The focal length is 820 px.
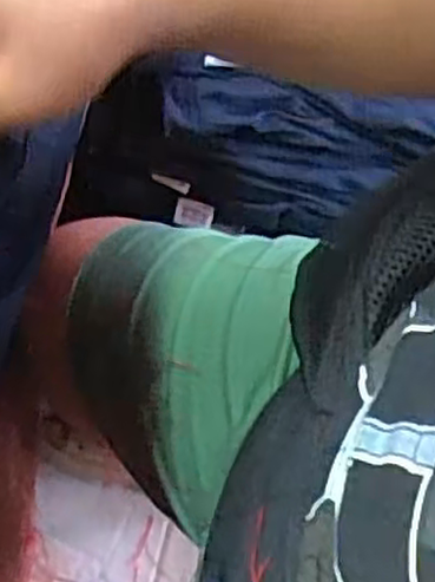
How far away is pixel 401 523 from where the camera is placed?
0.797 ft

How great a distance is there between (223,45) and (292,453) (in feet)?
0.51

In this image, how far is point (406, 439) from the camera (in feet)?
0.84

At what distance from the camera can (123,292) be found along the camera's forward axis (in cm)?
52.1

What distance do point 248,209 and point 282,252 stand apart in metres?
0.19

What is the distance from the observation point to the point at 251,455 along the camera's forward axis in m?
0.36

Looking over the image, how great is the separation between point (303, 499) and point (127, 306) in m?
0.24

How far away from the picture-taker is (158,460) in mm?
492

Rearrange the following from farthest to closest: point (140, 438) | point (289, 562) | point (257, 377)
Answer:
1. point (140, 438)
2. point (257, 377)
3. point (289, 562)

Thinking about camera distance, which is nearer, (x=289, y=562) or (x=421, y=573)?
(x=421, y=573)

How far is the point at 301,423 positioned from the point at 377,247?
0.251 ft

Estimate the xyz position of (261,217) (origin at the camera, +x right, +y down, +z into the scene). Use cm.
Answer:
(3.6, -6.2, 68.9)

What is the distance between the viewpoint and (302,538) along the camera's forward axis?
0.973 ft

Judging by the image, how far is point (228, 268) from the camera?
1.592 ft

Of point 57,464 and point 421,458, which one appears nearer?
point 421,458

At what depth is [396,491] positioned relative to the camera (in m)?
0.25

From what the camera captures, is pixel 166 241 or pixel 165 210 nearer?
pixel 166 241

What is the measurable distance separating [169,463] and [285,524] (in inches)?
7.17

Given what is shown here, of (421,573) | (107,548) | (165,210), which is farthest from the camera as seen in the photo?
(107,548)

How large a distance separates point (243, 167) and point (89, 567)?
49.0cm

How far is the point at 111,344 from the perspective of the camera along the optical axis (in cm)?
51.5

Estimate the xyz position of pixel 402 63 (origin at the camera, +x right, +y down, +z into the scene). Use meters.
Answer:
(0.070, -0.086, 0.306)

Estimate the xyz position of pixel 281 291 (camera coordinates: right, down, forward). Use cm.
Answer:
(3.5, -0.1, 47.4)
